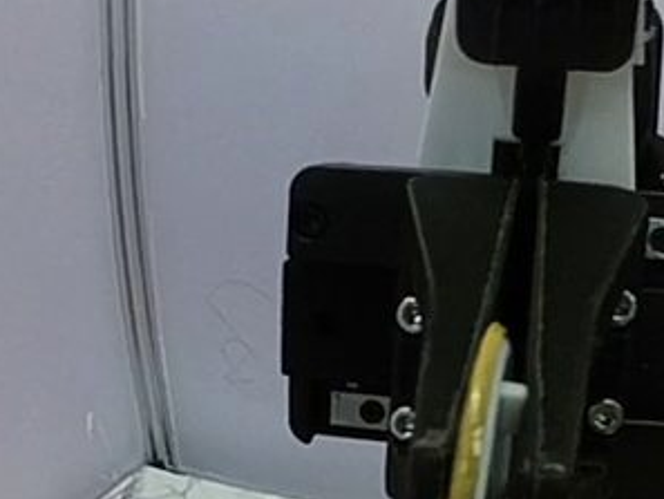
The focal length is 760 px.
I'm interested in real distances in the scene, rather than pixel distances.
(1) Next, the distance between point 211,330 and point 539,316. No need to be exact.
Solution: ~0.86 meters
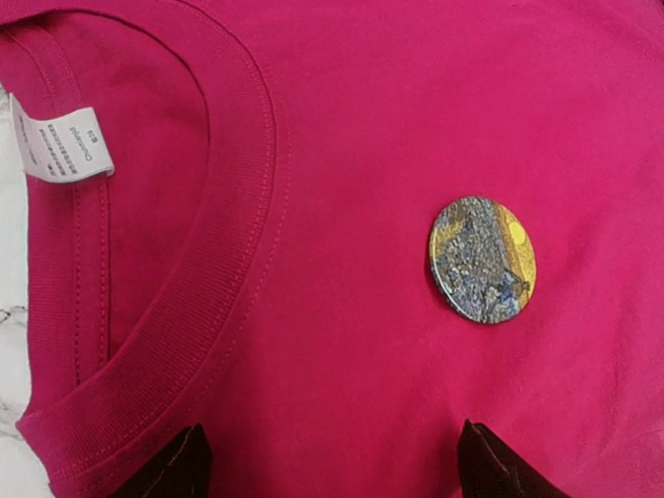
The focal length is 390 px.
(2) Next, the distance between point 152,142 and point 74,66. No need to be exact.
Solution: ~0.05 meters
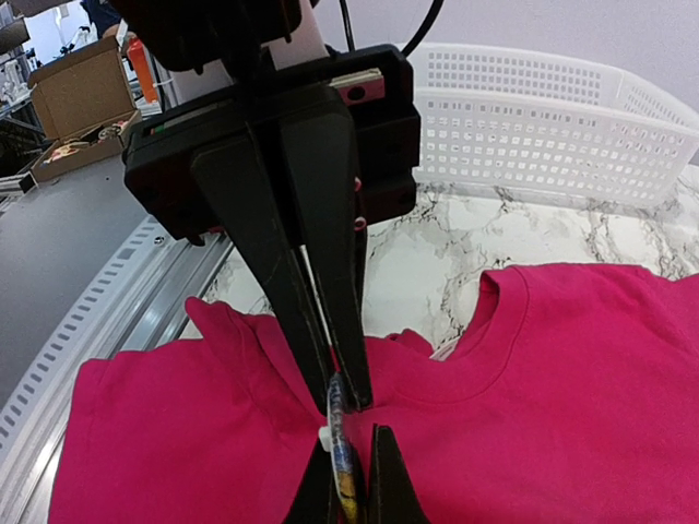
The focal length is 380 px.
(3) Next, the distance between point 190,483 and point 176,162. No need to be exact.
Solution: ~0.16 meters
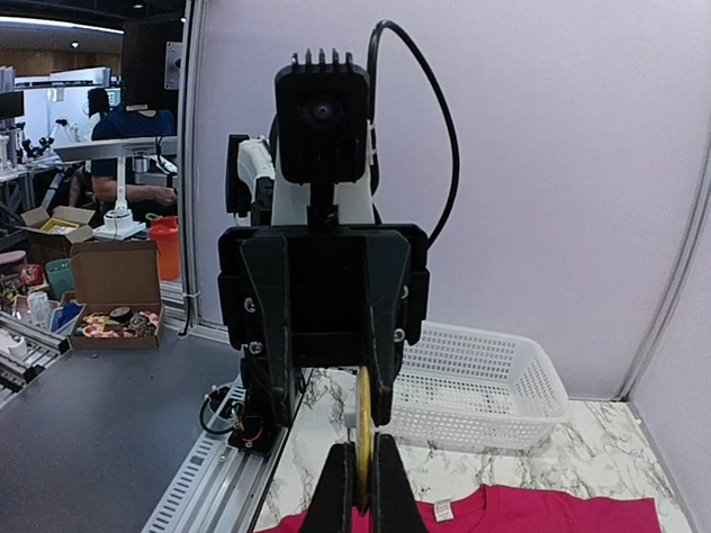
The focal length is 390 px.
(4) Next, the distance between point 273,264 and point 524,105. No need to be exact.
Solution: ~0.61 meters
